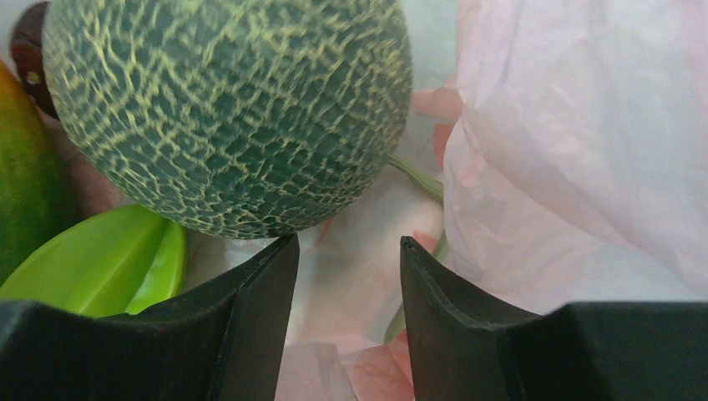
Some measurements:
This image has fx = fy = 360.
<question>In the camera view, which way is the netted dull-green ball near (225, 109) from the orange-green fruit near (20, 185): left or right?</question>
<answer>Right.</answer>
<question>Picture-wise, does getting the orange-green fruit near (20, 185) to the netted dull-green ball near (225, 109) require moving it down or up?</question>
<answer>Up.</answer>
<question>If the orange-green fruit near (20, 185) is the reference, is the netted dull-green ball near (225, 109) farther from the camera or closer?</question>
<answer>Closer.</answer>
